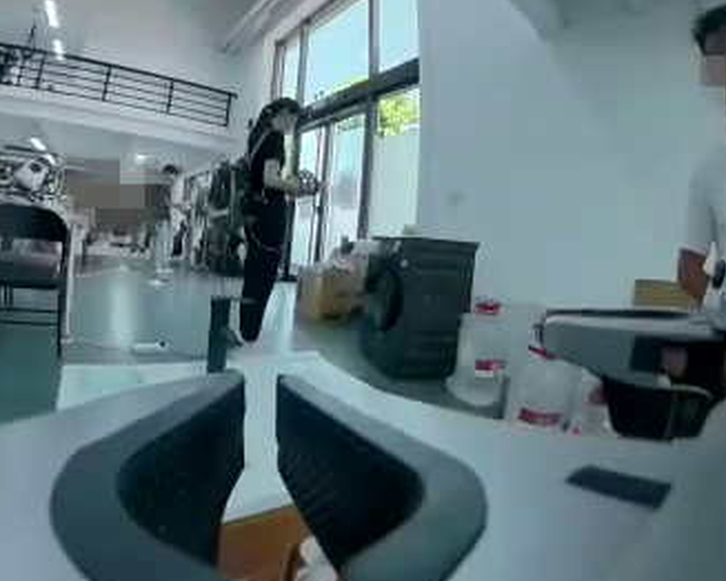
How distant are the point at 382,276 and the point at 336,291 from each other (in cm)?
89.5

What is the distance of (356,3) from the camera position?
11.870 ft

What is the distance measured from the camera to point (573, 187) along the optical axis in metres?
2.05

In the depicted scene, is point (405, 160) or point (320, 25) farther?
point (320, 25)

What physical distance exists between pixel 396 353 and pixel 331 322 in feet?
3.47

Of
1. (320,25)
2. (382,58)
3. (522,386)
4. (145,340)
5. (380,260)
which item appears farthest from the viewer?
(320,25)

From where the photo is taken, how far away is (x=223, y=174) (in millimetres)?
1603

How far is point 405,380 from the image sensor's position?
6.589 ft

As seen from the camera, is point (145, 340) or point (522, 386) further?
point (145, 340)

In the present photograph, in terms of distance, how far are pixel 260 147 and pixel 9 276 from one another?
1.50 metres

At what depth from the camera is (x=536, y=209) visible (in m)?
2.25

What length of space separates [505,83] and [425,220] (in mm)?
1251

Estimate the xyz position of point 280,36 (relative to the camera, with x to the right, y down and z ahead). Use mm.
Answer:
(-1195, -4355, 4599)

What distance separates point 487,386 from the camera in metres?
1.77

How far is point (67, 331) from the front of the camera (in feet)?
4.90

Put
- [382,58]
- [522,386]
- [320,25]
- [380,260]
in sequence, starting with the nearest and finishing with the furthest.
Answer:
1. [522,386]
2. [380,260]
3. [382,58]
4. [320,25]

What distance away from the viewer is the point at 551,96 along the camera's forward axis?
2.03 meters

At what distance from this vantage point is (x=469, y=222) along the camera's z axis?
102.35 inches

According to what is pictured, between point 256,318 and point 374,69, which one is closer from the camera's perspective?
point 256,318

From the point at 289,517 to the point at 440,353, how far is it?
1.79 m

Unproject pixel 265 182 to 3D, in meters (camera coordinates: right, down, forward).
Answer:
(-0.498, -0.561, 1.636)

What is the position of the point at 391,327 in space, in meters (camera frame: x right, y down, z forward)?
(0.171, 0.216, 2.062)

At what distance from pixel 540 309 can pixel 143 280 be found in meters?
3.85
